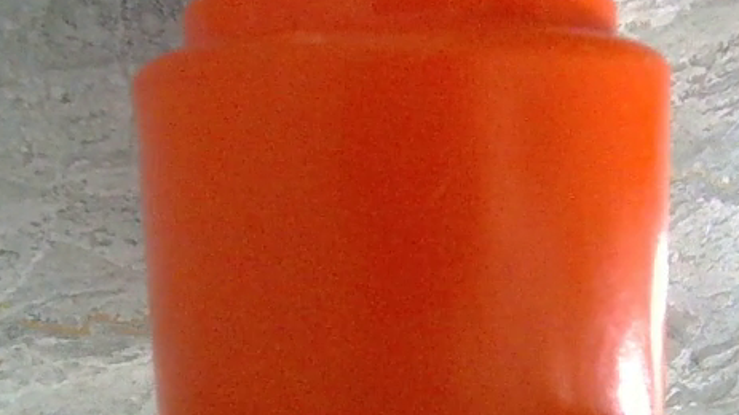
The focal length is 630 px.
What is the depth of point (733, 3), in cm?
13.3
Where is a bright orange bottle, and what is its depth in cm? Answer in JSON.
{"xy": [404, 126], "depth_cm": 5.0}
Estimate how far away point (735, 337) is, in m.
0.20
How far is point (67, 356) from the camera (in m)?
0.12
